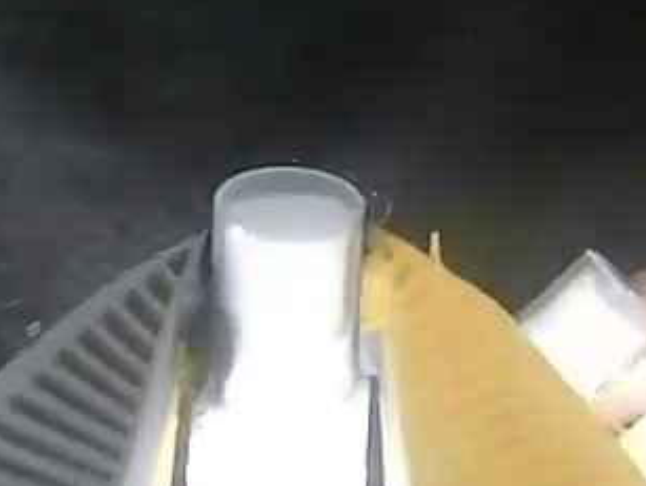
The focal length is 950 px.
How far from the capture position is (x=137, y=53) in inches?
5.18

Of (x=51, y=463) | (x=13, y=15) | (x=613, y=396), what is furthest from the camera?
(x=613, y=396)

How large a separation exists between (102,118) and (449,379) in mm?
63

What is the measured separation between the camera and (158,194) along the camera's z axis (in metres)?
0.144

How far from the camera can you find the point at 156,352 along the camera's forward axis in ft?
0.366

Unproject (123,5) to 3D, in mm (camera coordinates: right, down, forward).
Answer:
(-27, -32, 128)

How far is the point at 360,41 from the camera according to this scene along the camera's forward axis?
13.2 cm

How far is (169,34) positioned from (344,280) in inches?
1.66

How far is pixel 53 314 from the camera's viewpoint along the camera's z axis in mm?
156

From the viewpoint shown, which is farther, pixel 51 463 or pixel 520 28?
pixel 520 28

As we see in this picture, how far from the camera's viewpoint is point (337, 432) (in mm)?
129

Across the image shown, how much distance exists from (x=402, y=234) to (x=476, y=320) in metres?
0.037

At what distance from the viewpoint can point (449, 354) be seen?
11.1 cm

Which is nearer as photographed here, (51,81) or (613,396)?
(51,81)

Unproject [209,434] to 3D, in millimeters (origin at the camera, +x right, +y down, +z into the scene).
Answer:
(-15, 25, 130)

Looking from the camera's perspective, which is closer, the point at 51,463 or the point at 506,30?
the point at 51,463

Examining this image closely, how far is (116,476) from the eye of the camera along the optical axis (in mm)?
94

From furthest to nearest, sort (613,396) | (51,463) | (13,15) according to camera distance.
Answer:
(613,396) → (13,15) → (51,463)

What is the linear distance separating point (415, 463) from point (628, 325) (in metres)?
0.070

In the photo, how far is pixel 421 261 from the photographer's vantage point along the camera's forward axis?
0.128 m

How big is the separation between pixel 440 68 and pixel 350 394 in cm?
4.7

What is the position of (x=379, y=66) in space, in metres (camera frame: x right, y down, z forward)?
(0.008, -0.025, 0.134)

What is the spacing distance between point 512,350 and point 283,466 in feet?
0.117
